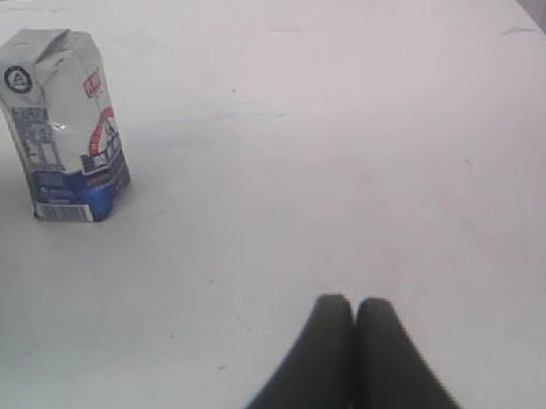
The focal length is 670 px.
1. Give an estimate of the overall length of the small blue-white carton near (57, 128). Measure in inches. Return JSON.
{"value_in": 4.5}
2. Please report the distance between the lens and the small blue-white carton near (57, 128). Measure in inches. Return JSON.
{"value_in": 14.3}
